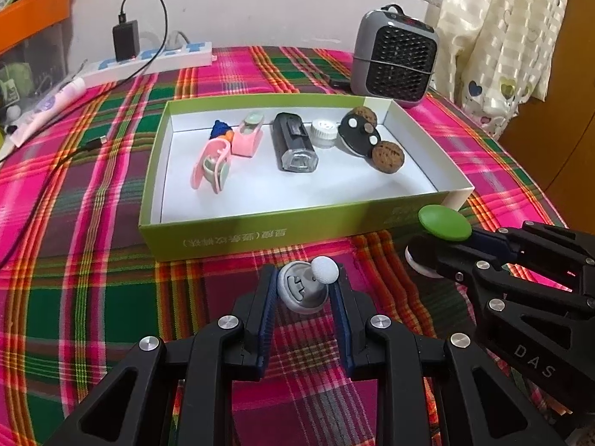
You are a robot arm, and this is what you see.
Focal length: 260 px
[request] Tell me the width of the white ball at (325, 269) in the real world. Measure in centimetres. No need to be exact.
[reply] 1 cm.
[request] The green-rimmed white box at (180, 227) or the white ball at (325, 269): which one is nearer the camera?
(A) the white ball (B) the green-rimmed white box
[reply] A
